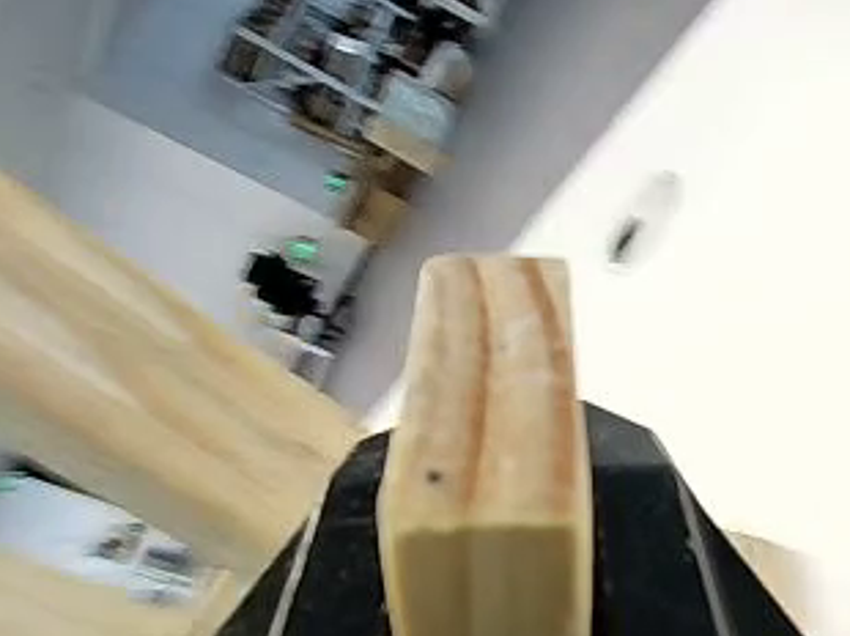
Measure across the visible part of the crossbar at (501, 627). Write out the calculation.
Actual span ≈ 1.4 cm
Opposite edges: (390, 627), (590, 627)
Apparent span = 590 - 390 = 200 px
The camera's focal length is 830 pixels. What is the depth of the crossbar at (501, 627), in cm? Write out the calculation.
Distance = focal length × actual span / apparent span = 830 × 1.4 / 200 = 5.8 cm
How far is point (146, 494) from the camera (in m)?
0.15
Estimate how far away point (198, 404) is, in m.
0.16
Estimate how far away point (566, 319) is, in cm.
7.2
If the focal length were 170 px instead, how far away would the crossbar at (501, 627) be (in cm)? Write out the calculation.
Distance = focal length × actual span / apparent span = 170 × 1.4 / 200 = 1.2 cm
